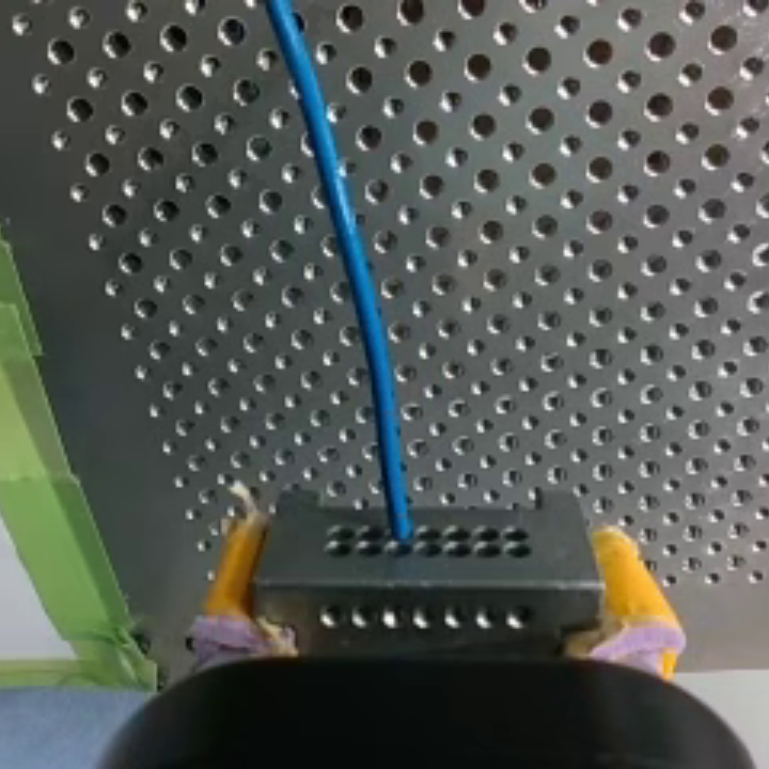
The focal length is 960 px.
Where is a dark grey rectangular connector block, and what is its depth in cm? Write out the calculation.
Location: (491, 584)
Opposite edges: (257, 573), (597, 573)
Size in the image = 597 - 257 = 340 px
True size ≈ 4.4 cm
Depth = focal length * true size / size in the image = 960 * 4.4 / 340 = 12.4 cm
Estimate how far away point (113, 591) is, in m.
0.485
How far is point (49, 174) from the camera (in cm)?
35.5
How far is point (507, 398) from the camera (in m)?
0.406
